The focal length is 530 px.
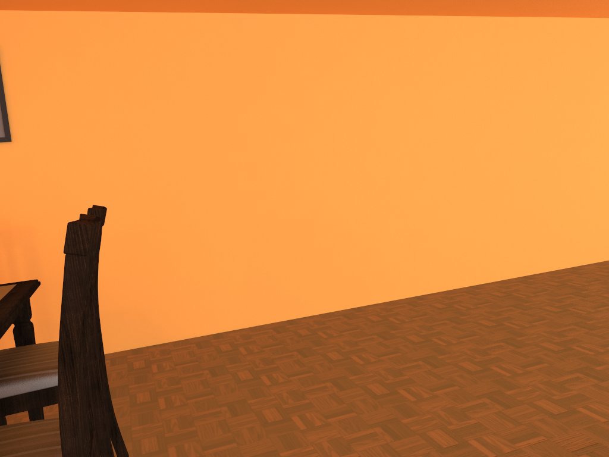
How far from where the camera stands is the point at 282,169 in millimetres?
2975

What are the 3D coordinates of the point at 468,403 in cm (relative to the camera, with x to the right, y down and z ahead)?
(56, 60, 182)

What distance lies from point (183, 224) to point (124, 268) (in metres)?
0.38

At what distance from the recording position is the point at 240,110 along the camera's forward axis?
287 cm

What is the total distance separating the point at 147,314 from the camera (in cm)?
278

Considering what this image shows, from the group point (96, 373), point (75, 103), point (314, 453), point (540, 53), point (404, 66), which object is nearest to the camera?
point (96, 373)

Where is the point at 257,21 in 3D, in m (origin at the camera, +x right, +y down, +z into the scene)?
(-0.26, -1.12, 2.87)

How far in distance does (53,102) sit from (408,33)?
2.03m

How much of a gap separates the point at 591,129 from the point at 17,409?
12.5 ft

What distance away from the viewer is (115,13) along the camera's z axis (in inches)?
103

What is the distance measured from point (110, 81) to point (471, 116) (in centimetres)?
216

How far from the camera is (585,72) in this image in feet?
12.0

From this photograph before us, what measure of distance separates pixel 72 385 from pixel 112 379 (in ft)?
5.62

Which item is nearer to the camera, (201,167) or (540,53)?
(201,167)

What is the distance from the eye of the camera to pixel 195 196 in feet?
9.27

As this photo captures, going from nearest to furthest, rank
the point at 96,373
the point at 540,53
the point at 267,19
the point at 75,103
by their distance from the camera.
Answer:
the point at 96,373
the point at 75,103
the point at 267,19
the point at 540,53

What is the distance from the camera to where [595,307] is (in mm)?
2770

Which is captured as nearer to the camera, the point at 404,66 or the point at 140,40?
the point at 140,40

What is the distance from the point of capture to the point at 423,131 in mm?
3260

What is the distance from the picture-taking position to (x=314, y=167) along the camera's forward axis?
3.04 meters

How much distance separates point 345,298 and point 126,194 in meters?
1.38

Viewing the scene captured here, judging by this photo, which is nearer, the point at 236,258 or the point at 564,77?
the point at 236,258

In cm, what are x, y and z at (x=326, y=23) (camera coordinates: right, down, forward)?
(13, -117, 300)
